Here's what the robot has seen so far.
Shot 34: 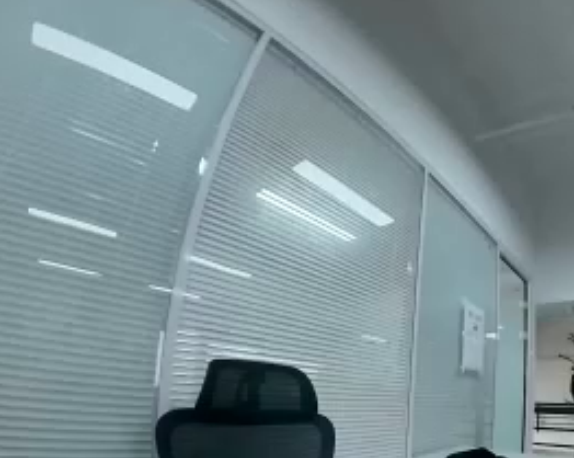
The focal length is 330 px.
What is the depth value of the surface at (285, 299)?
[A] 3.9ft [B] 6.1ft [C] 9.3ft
[A]
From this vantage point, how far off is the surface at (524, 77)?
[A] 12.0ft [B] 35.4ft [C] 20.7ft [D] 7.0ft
[D]
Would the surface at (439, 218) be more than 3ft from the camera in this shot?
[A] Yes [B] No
[A]
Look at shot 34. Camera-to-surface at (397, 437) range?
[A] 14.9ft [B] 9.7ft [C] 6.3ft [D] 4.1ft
[D]
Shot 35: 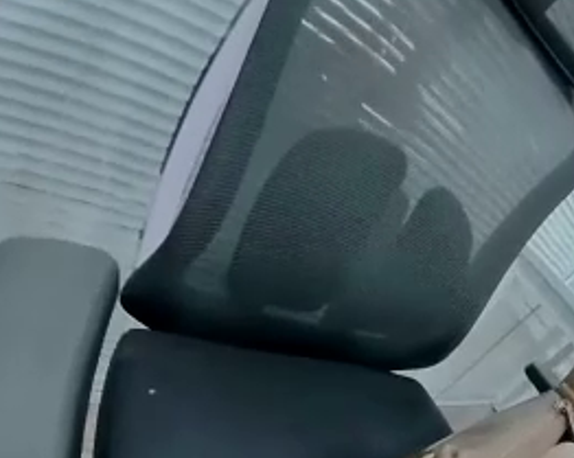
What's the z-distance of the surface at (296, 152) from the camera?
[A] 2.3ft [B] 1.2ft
[B]
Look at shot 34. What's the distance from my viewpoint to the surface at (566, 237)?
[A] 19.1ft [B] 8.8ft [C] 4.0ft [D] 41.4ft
[B]
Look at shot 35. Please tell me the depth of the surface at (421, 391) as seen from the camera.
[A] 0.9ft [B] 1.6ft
[B]
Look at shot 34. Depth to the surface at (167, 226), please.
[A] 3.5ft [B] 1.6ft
[A]
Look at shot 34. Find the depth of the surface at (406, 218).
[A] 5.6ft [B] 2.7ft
[A]
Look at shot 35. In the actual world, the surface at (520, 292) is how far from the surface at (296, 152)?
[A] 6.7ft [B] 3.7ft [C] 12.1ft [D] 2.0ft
[D]
